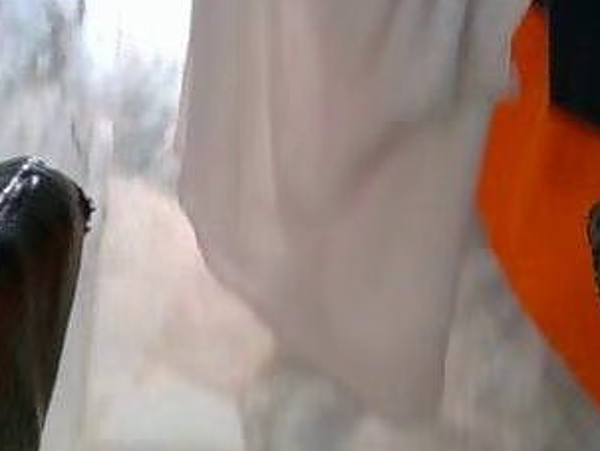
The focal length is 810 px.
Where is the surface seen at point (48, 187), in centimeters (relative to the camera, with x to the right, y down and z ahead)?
(-2.8, -0.4, 9.1)

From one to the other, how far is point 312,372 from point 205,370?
118 millimetres

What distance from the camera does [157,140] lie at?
3.711ft

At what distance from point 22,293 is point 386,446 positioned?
0.810m

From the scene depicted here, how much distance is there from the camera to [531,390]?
89.2 centimetres

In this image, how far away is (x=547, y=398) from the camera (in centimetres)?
88.5

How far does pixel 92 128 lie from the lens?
3.762 feet

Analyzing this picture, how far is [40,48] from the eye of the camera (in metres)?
1.265

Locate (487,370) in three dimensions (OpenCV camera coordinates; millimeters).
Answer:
(209, 161, 905)

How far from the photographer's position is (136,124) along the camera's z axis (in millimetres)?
1152

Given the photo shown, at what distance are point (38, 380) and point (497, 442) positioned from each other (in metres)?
0.830

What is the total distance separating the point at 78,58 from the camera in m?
1.251

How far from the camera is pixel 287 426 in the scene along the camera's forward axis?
0.856 meters

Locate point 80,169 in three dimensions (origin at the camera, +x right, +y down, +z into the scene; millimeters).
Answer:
(-297, -76, 1087)

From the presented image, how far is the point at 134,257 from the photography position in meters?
0.992
